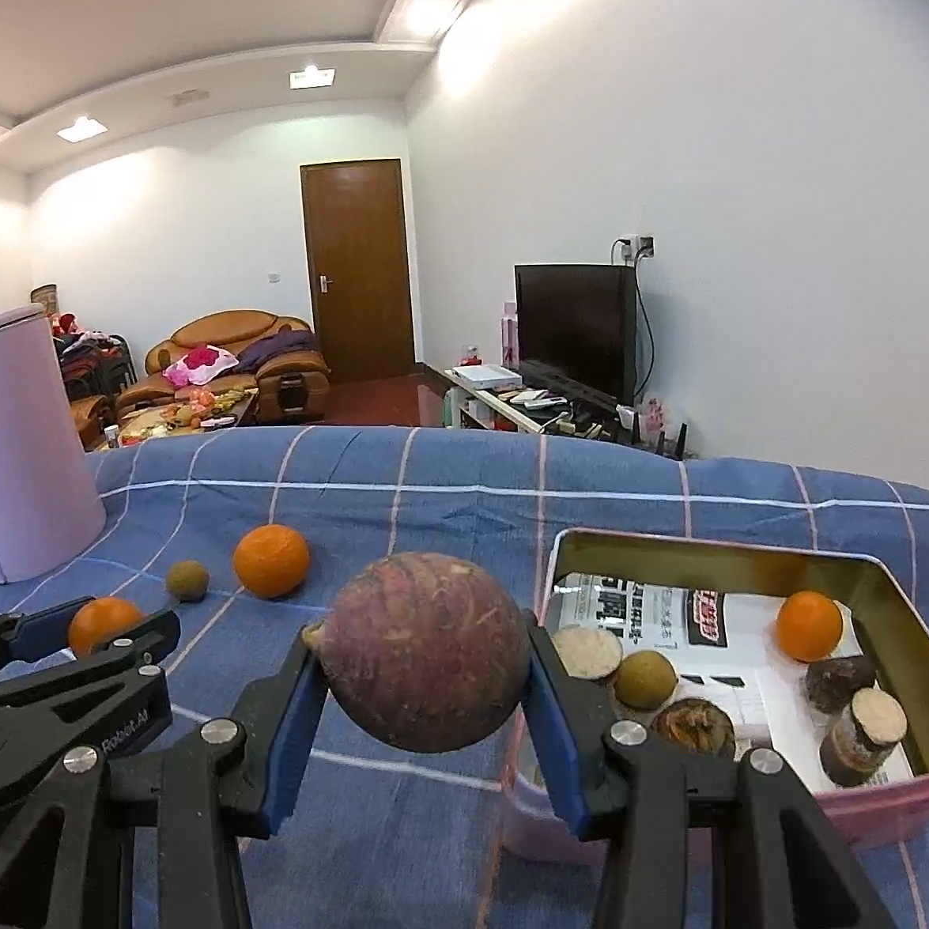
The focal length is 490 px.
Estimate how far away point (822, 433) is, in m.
0.836
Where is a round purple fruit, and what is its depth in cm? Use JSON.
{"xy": [420, 647], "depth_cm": 9.0}
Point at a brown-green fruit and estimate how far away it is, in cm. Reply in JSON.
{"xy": [643, 679], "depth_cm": 17.8}
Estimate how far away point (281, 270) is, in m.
3.722
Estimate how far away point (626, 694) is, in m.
0.181
